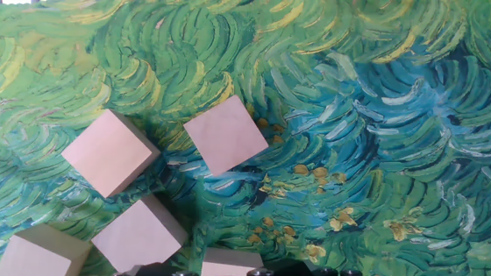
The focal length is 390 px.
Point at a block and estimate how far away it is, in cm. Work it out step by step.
Position in the image: (224, 131)
Edge pixels: (210, 109), (241, 162)
Apparent span = sqrt((241 - 210)^2 + (162 - 109)^2) = 61 px
Real span: about 5.6 cm
Depth = focal length * real span / apparent span = 390 * 5.6 / 61 = 35.8 cm
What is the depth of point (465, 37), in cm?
43.1
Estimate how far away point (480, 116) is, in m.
0.43
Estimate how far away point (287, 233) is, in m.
0.42
